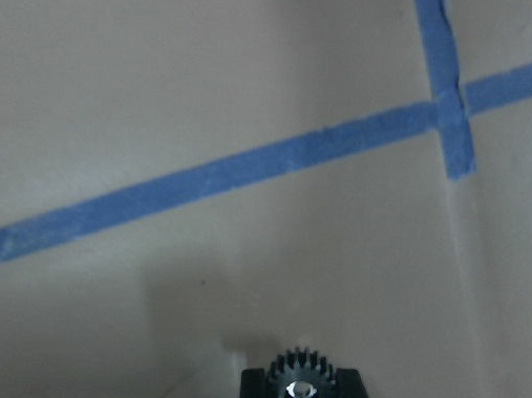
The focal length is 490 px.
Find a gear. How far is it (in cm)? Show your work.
Location: (302, 384)
Endpoints: (269, 387), (335, 387)
Apparent span = 335 - 269 = 66 px
Physical span ~ 1.9 cm
Depth = focal length * physical span / apparent span = 490 * 1.9 / 66 = 14.1 cm
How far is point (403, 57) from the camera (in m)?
0.145
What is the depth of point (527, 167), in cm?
15.7
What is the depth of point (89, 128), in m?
0.140
